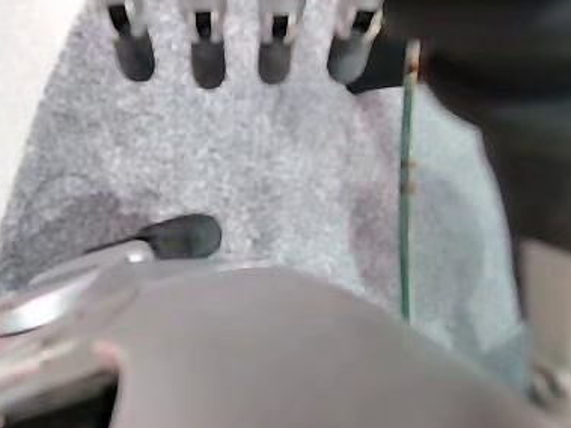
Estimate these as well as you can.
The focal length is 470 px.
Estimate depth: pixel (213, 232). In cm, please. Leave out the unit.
64.7
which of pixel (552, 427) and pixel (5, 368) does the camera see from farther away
pixel (5, 368)
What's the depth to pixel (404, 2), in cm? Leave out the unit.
6.4
